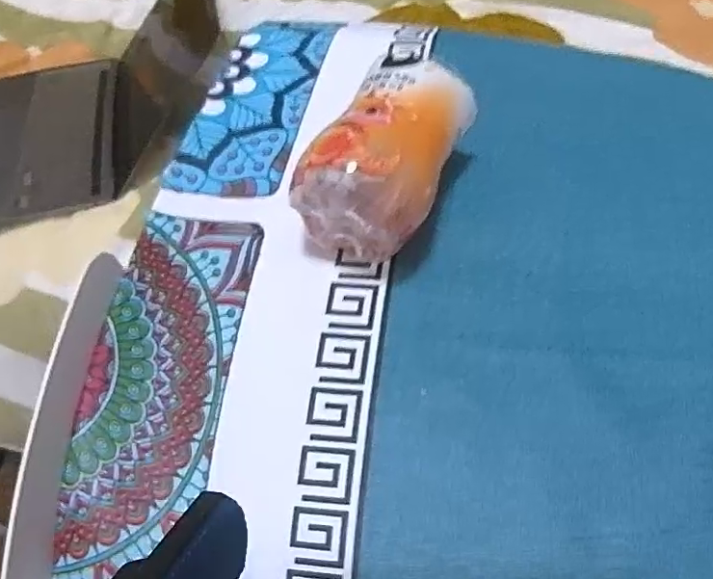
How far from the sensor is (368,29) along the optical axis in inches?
14.74

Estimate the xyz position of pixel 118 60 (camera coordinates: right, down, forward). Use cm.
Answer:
(-34.1, -31.1, 73.1)

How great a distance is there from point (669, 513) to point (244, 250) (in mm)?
228

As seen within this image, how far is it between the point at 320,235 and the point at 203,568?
19.1 centimetres

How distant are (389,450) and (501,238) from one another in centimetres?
11.6

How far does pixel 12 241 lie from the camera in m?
0.579

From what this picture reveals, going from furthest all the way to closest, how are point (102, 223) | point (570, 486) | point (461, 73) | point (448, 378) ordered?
1. point (102, 223)
2. point (461, 73)
3. point (448, 378)
4. point (570, 486)

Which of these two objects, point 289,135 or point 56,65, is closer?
point 289,135

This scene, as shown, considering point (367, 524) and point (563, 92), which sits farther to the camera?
point (563, 92)

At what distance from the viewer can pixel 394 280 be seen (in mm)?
274

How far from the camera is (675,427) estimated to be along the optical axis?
224 millimetres

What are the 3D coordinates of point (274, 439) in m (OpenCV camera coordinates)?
(-0.036, 0.061, 0.241)

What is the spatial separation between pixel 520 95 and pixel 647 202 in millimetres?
101

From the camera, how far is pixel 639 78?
33.6 centimetres

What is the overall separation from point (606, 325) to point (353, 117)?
14.6 cm

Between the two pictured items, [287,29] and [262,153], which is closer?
[262,153]

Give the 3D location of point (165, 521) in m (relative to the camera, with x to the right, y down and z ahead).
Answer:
(-0.083, 0.092, 0.225)

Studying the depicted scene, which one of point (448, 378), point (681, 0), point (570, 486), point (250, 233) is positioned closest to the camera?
point (570, 486)

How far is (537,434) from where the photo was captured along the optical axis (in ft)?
0.758

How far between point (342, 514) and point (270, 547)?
32 millimetres

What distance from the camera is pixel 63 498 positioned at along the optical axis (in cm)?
22.3

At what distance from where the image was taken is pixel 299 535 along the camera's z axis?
220 mm

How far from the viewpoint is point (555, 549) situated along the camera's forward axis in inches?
8.09
